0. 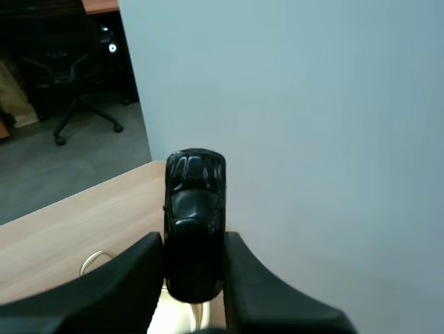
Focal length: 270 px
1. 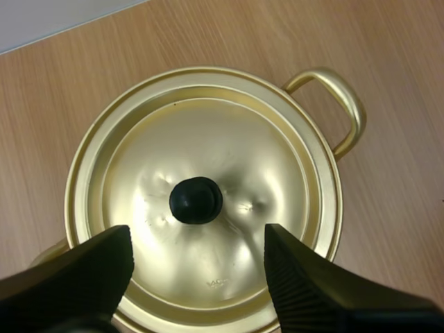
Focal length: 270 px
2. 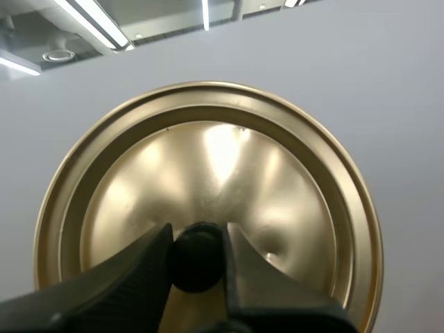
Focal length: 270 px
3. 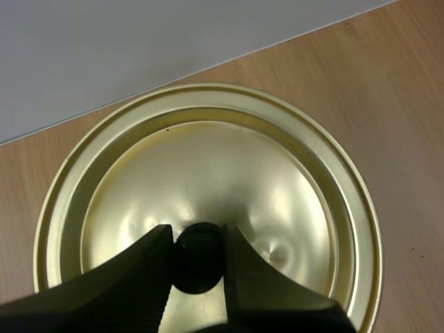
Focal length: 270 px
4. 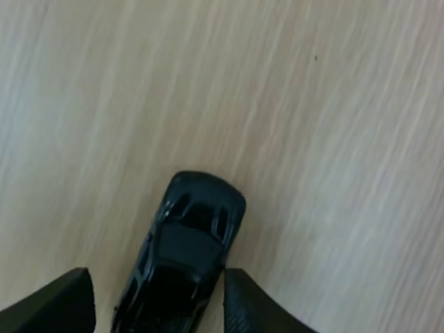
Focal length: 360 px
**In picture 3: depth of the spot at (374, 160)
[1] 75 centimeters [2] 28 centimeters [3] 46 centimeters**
[2] 28 centimeters

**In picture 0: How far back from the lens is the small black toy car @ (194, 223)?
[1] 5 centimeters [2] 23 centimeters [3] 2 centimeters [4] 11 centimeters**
[4] 11 centimeters

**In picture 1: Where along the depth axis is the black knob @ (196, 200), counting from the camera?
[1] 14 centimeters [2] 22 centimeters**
[1] 14 centimeters

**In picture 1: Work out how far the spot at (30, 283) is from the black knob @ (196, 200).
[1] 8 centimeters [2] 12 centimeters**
[1] 8 centimeters

